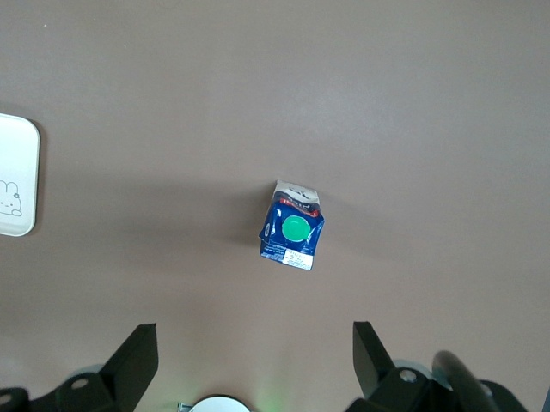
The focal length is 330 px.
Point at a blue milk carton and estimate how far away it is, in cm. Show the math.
Location: (293, 227)
Endpoints: (267, 217), (320, 232)
Size in pixels = √((320 − 267)² + (232 − 217)²) = 55 px
Real size ≈ 7.1 cm
Distance = focal length × real size / size in pixels = 330 × 7.1 / 55 = 42.6 cm
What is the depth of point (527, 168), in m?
0.605
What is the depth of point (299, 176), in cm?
60.9
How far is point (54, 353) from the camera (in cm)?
67.5
